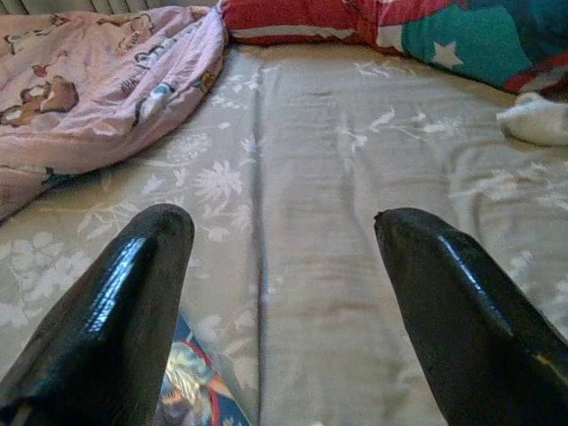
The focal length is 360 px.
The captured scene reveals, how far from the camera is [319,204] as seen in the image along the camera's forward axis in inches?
20.18

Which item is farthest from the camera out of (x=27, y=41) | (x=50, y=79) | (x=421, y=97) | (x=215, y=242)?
(x=27, y=41)

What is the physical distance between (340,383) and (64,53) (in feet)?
3.452

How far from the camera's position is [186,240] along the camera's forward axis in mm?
100

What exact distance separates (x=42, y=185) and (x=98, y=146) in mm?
103

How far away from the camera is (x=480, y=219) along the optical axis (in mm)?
472

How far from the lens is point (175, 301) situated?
3.51 inches

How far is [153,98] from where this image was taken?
2.120ft

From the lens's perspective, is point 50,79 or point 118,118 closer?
point 118,118

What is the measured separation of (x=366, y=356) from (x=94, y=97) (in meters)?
0.702

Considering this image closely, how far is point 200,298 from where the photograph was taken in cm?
42.0

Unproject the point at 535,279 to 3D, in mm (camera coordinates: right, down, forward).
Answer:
(287, 74, 405)

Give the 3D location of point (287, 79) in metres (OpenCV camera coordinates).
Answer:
(0.008, -0.291, 0.773)

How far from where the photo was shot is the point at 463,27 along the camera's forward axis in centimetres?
62.8

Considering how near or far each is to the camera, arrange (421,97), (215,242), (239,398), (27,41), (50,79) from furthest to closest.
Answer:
(27,41), (50,79), (421,97), (215,242), (239,398)

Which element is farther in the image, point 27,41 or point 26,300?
point 27,41

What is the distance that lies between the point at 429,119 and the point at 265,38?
1.584 feet

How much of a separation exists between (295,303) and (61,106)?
683mm

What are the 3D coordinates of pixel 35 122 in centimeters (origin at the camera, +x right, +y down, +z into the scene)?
(-49.6, -18.4, 71.1)

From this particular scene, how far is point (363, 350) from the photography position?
36.5 cm

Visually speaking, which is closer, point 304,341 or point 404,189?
point 304,341

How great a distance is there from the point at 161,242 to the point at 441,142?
59.5 cm

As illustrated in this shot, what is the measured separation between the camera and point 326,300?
1.337 feet
